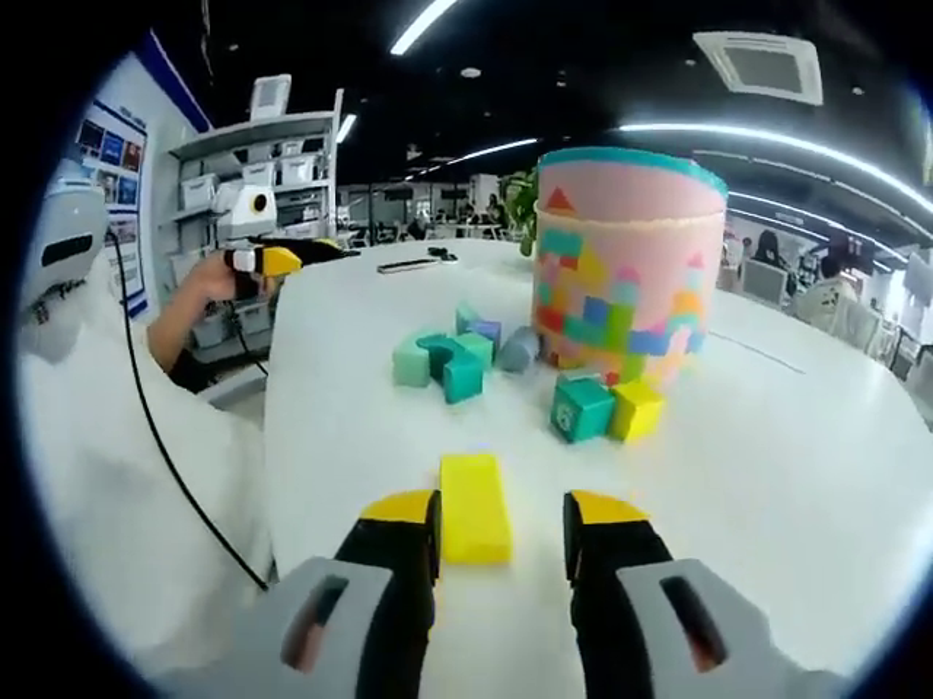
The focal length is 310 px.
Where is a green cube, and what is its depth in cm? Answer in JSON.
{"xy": [474, 342], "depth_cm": 26.0}
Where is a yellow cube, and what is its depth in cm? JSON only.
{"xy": [639, 404], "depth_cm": 17.6}
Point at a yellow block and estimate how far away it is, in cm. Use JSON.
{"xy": [474, 517], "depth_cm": 11.7}
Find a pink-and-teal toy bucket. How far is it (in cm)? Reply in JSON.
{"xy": [630, 219], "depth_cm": 19.4}
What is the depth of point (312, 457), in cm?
16.2
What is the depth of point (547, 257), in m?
0.27
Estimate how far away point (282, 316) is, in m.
0.43
